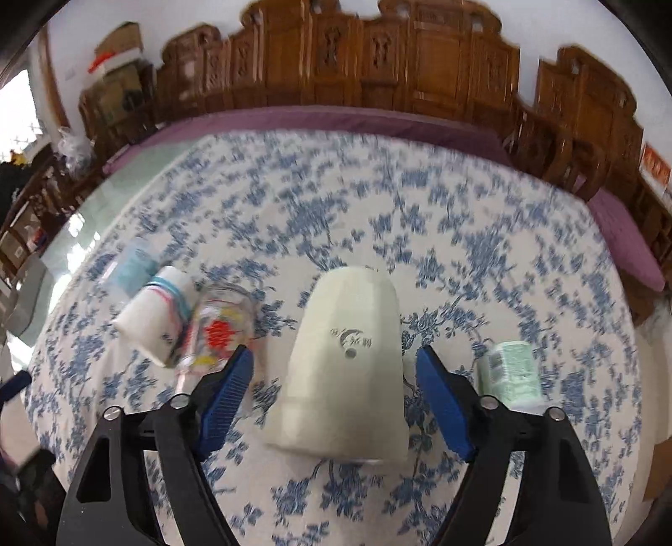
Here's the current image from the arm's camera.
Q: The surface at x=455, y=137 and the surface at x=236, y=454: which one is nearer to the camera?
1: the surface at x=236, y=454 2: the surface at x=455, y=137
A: 1
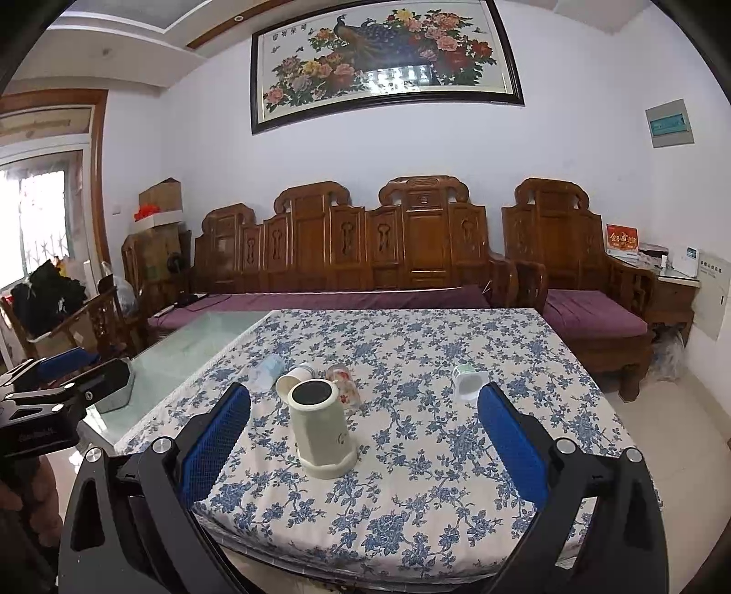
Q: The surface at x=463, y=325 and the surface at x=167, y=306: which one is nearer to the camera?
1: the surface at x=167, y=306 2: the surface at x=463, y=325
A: 2
